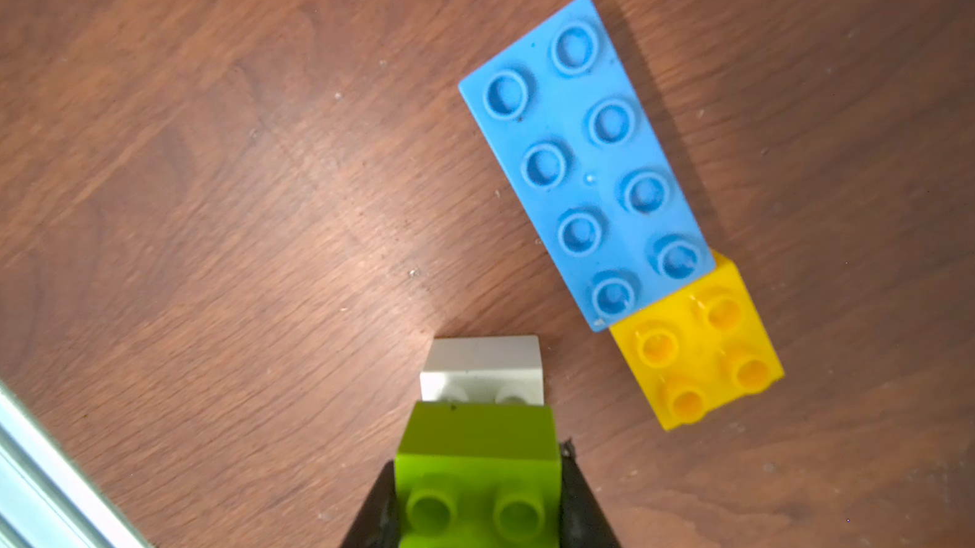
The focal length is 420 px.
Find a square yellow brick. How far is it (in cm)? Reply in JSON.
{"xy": [698, 357], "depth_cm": 9.9}
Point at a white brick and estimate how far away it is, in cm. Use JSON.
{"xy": [481, 365], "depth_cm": 10.7}
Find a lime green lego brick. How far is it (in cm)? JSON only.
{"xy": [479, 508], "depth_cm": 8.0}
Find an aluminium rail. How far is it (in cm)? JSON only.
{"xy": [6, 495], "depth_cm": 14.9}
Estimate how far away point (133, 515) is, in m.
0.15
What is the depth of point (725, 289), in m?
0.10
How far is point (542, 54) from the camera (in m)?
0.09
